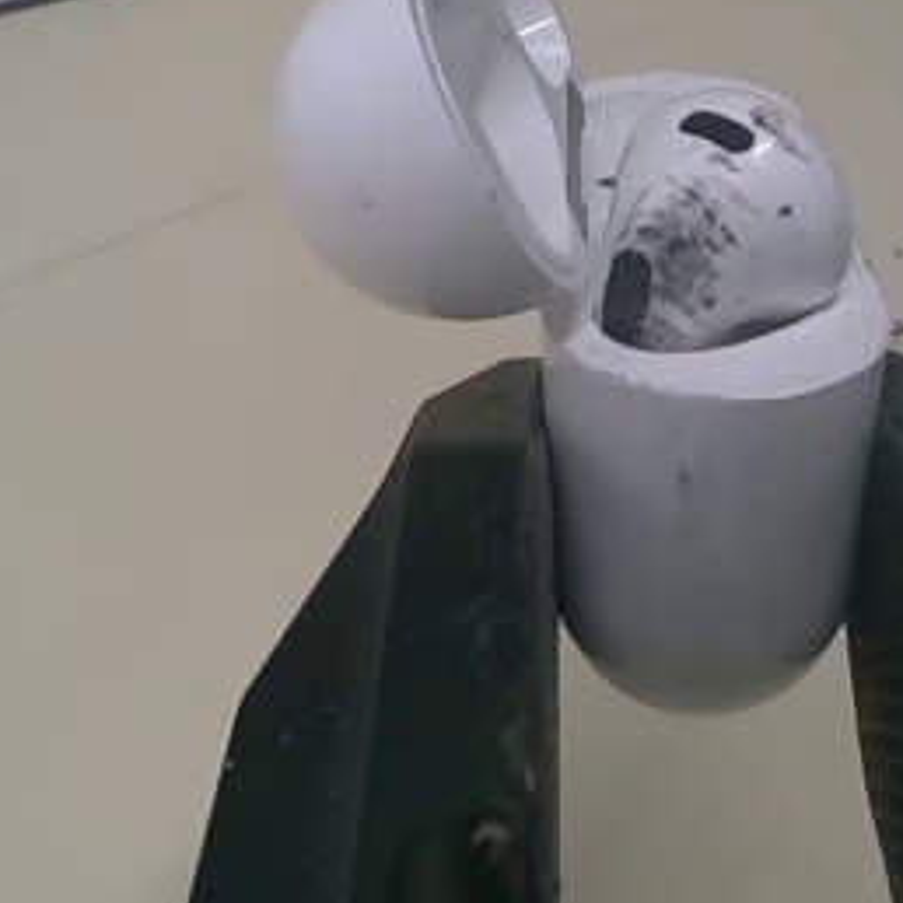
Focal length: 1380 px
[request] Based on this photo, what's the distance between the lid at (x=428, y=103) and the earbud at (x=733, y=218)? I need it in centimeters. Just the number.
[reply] 1.8
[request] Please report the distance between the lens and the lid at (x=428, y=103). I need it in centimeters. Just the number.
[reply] 7.1
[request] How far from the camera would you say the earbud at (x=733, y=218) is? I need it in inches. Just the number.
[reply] 2.9
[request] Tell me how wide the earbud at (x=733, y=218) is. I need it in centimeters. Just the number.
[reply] 1.3
